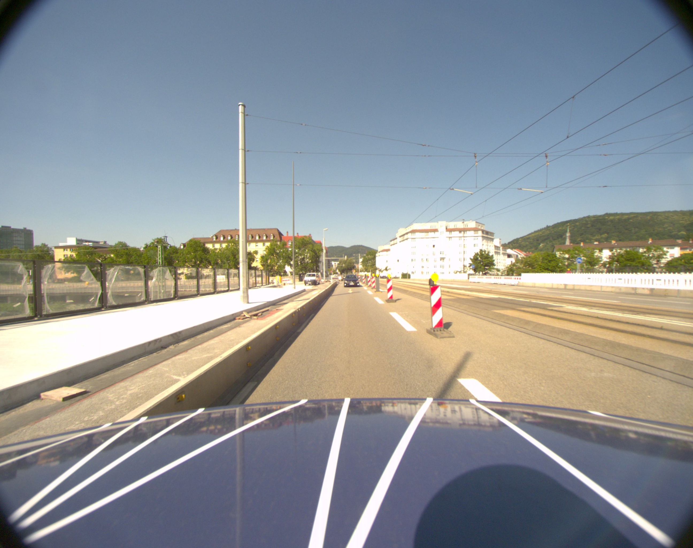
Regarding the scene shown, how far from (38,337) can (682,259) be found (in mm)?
121931

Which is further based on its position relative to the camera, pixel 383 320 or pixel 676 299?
pixel 676 299

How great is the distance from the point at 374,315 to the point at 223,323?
17.6ft

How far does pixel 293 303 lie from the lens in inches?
561

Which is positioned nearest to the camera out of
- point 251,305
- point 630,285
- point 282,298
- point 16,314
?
point 16,314

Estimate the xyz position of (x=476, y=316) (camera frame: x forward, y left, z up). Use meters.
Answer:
(8.40, -4.45, -1.38)

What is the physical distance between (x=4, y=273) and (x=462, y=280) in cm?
4633

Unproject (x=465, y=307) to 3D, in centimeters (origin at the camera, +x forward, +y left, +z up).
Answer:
(988, -476, -124)

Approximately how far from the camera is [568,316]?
761 cm

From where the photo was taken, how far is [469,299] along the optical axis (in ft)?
42.0

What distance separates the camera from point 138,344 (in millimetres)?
5597

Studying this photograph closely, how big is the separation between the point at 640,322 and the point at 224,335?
11669 mm

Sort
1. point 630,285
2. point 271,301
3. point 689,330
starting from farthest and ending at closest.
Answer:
point 630,285, point 271,301, point 689,330

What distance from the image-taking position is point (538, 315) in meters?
7.98

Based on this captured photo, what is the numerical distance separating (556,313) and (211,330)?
447 inches

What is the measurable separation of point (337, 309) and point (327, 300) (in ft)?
12.8

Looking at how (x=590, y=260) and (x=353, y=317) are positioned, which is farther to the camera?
(x=590, y=260)

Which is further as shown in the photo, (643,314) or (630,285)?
(630,285)

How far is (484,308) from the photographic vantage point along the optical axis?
30.9ft

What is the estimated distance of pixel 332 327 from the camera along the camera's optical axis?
7.54 meters

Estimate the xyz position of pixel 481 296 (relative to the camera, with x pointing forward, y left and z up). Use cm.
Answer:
(1362, -750, -112)

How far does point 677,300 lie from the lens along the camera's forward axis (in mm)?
13955

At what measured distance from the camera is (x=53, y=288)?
801 cm
